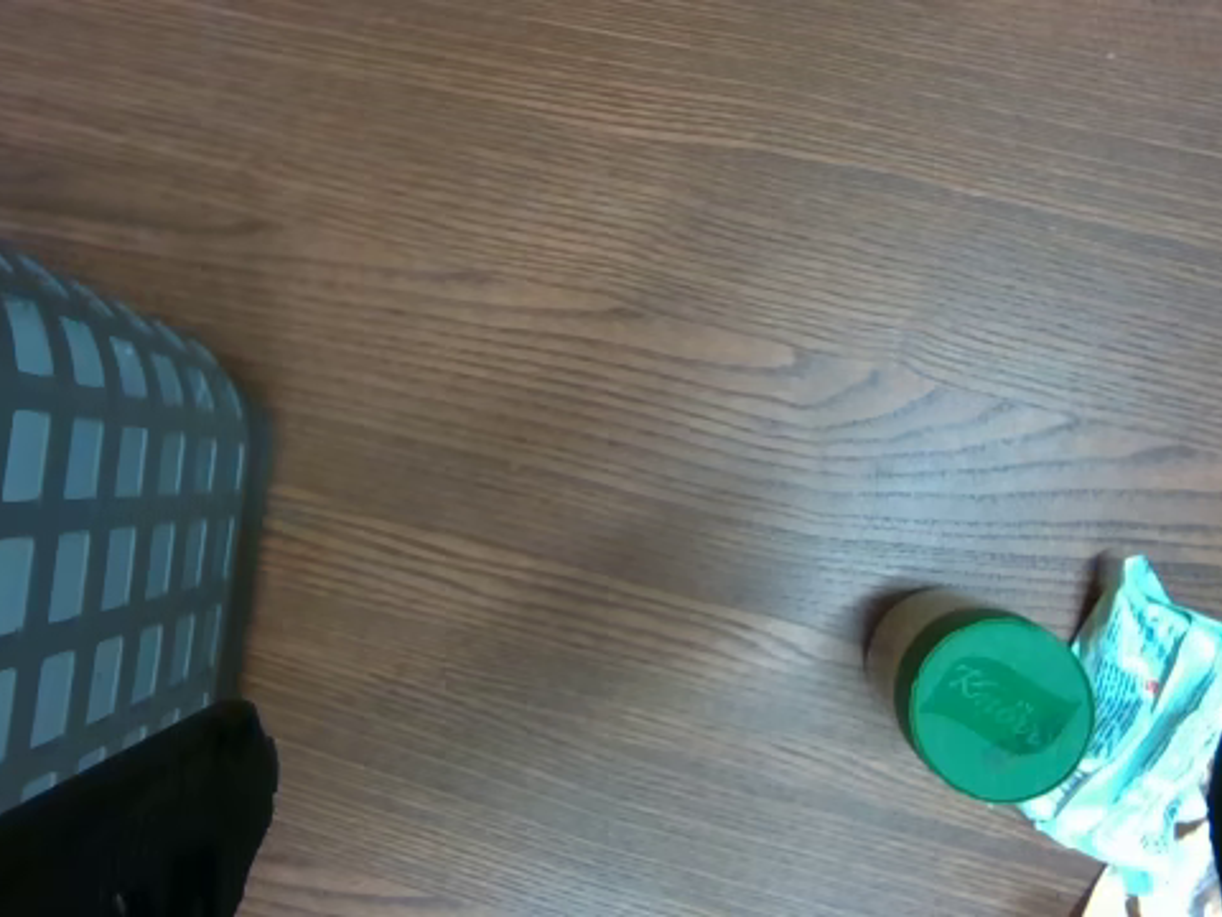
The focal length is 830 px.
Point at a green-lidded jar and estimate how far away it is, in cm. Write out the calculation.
Position in the image: (976, 673)
Endpoints: (938, 773), (1018, 614)
Size in pixels = sqrt((1018 - 938)^2 + (773 - 614)^2) = 178 px
Real size ≈ 6.3 cm
Distance from the camera = focal length * real size / size in pixels = 830 * 6.3 / 178 = 29.4 cm
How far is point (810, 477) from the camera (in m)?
0.380
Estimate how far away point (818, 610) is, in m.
0.378
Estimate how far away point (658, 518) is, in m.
0.382
